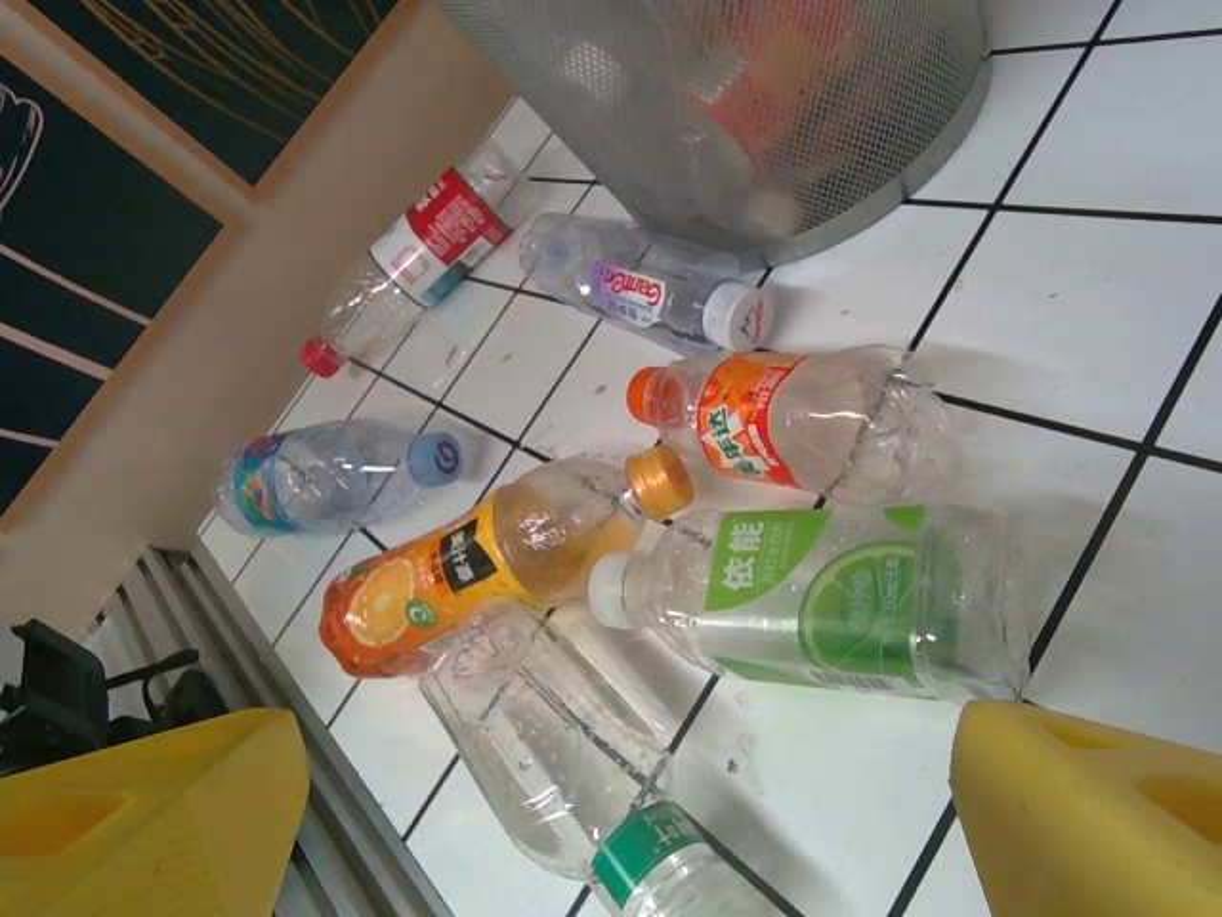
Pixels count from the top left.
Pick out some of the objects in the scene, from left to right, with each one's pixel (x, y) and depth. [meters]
1. clear bottle orange label: [382, 616]; 0.366 m
2. clear bottle blue cap: [436, 459]; 0.436 m
3. orange juice bottle: [537, 539]; 0.339 m
4. clear bottle green label: [655, 831]; 0.250 m
5. clear bottle orange label: [734, 434]; 0.302 m
6. gray mesh trash bin: [762, 130]; 0.335 m
7. clear bottle green label: [810, 610]; 0.243 m

